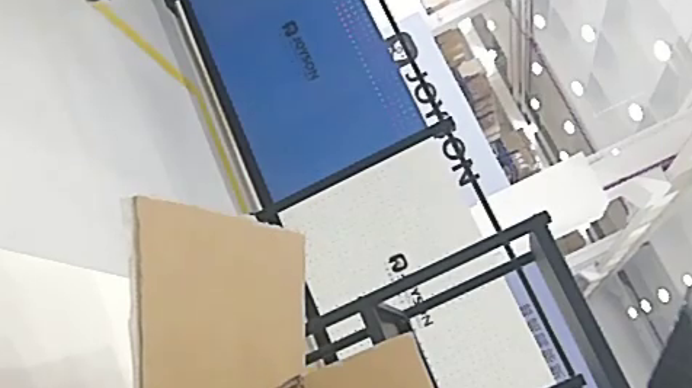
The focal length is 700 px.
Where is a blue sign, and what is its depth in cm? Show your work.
Position in the image: (301, 60)
Endpoints: (225, 91), (372, 21)
Apparent span = √((372 - 225)² + (91 - 21)²) = 163 px
Actual span ≈ 85.7 cm
Distance = focal length · actual span / apparent span = 700 · 85.7 / 163 = 368.0 cm
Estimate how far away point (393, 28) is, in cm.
364.0
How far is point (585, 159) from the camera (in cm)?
587.2
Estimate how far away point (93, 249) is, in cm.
199.5
